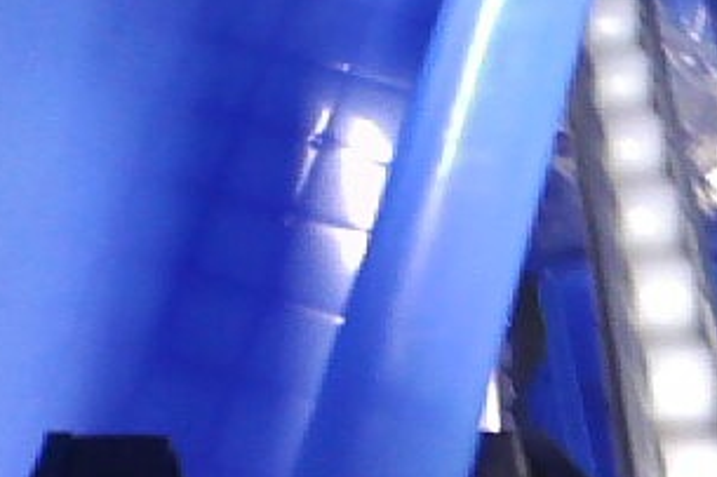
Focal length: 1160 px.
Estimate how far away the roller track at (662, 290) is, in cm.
43.2
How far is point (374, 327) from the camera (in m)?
0.13
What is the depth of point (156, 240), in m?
0.30
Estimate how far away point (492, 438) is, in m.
0.12
